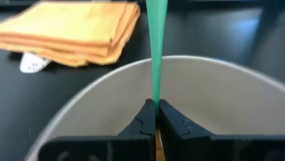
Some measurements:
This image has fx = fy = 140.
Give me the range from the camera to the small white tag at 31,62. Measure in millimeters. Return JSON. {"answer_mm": 226}
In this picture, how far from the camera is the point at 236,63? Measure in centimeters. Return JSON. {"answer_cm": 20.6}
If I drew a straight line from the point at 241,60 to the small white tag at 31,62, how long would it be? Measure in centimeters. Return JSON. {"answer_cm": 32.0}
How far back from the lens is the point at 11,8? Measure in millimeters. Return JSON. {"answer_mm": 383}
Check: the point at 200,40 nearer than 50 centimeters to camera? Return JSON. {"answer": true}
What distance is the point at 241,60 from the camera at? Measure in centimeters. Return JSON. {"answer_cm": 20.8}
